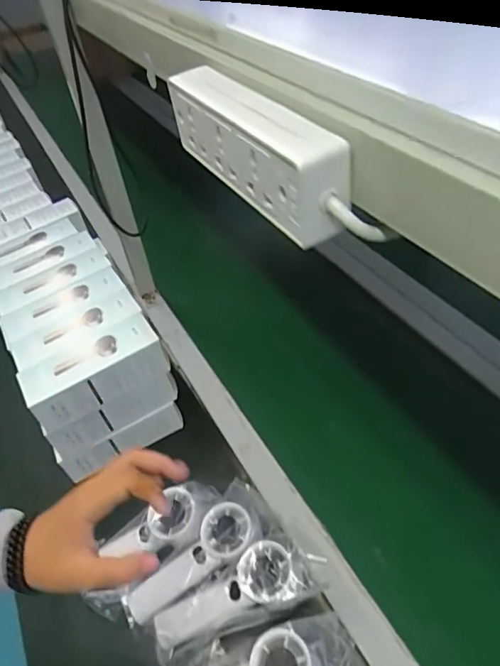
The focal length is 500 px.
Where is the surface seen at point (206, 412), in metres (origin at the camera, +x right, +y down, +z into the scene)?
(-0.064, 0.116, 0.736)

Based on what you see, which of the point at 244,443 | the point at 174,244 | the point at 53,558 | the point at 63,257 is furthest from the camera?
the point at 174,244

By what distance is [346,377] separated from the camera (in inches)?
30.09

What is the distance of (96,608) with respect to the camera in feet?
1.792

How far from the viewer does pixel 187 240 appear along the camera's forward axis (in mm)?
1192

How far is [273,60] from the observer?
28.8 centimetres

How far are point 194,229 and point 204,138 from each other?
0.840 metres

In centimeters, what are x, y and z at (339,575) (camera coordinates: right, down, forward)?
(9.8, 26.4, 54.6)

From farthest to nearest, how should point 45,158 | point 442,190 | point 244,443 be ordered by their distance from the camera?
point 45,158 > point 244,443 > point 442,190

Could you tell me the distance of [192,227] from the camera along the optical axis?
3.776 ft

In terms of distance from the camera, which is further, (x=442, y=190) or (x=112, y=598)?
(x=112, y=598)

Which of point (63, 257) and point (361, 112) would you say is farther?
point (63, 257)

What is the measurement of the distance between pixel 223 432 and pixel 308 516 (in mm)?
175

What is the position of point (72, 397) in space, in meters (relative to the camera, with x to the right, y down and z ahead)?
(-0.207, 0.076, 0.582)

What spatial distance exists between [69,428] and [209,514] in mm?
204

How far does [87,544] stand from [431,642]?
395 mm

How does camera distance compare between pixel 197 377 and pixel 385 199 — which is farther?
pixel 197 377

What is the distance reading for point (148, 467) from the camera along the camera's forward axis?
0.396 metres

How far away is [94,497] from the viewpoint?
0.367 m

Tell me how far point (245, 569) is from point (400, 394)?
335 mm

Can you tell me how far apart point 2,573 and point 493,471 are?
0.572 meters

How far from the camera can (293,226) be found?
264 millimetres

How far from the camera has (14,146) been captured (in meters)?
1.112
